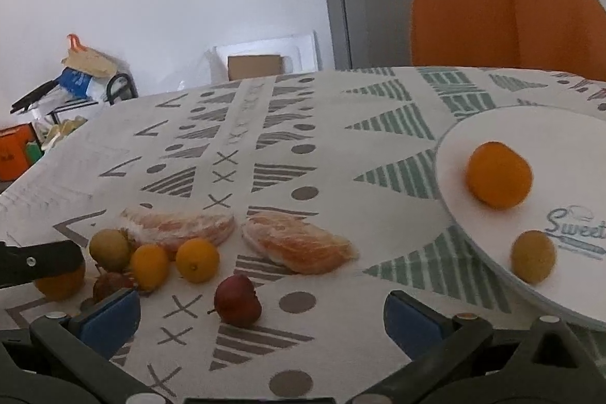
1. Which side of centre, right or left, is the only one the part of the white plate located at (x=585, y=179) is present in? Format: JSON
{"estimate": "right"}
2. To keep the part of the white plate located at (x=585, y=179) in the shot while discarding one half, left or right, which half goes? Format: JSON
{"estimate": "left"}
3. Seen from the camera, is the motion right or left when the hand shifts sideways from where the small yellowish fruit located at (x=533, y=257) is to where the dark red fruit located at (x=237, y=301) is? Format: JSON
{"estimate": "left"}
4. Does dragging the small yellowish fruit located at (x=533, y=257) rightward take it away from the middle of the image? Format: JSON
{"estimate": "yes"}
